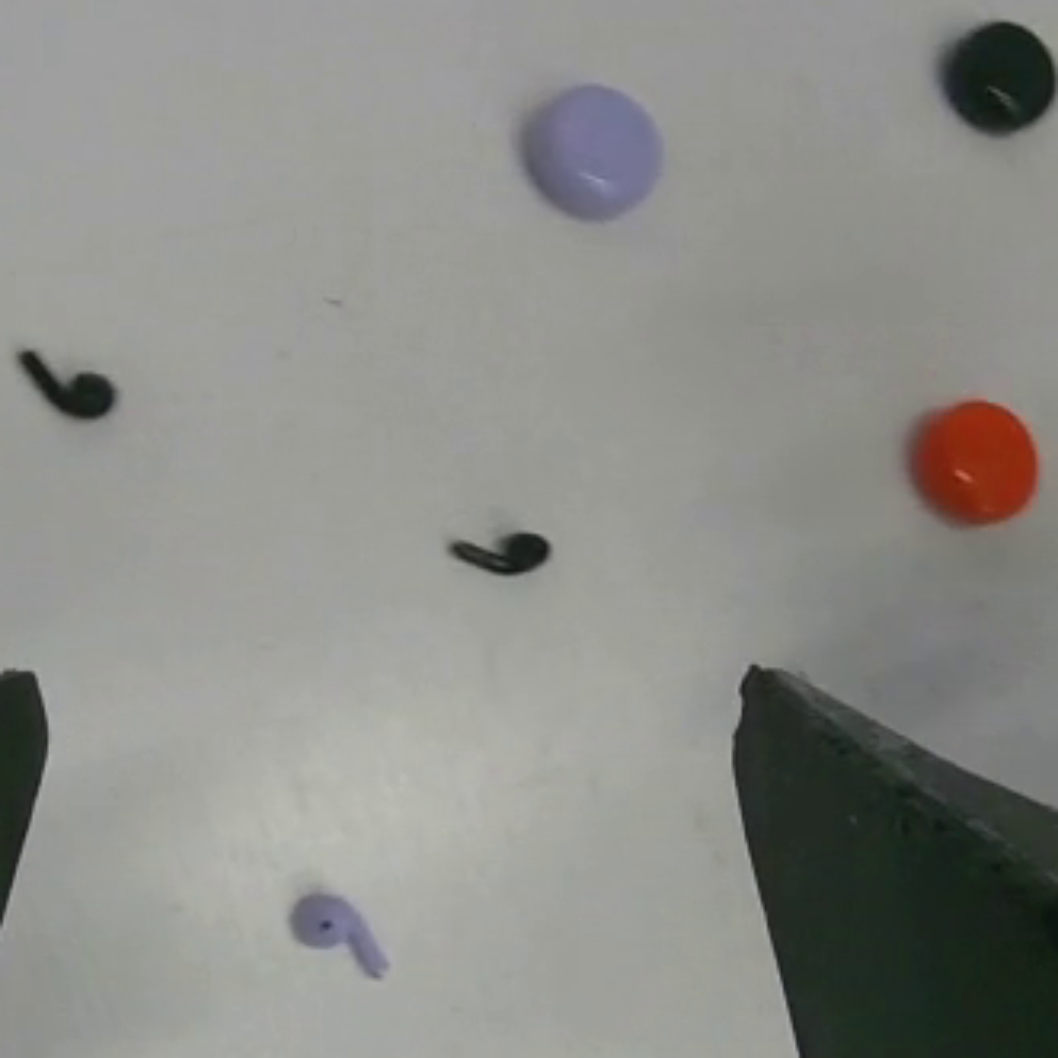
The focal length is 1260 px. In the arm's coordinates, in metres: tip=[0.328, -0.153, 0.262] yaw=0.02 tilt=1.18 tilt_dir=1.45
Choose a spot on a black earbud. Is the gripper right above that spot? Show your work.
Black earbud: at (87, 401)
Where the gripper would land: (122, 817)
Offset right in the picture ≈ -0.019 m
Offset up in the picture ≈ 0.127 m
Picture right, in the arm's axes = (cos(yaw), sin(yaw)) = (cos(0.02), sin(0.02)) = (1.000, 0.020)
Picture up, in the arm's axes = (-sin(yaw), cos(yaw)) = (-0.020, 1.000)
Move = offset right · picture right + offset up · picture up = -0.019 · (1.000, 0.020) + 0.127 · (-0.020, 1.000) = (-0.022, 0.127) m
Goal = tip + move = (0.328, -0.153) + (-0.022, 0.127) = (0.306, -0.026) m
Length of the move = √((-0.022)² + 0.127²) = 0.129 m
Lined up (within 0.02 m)? 0.129 ≥ 0.02, so no
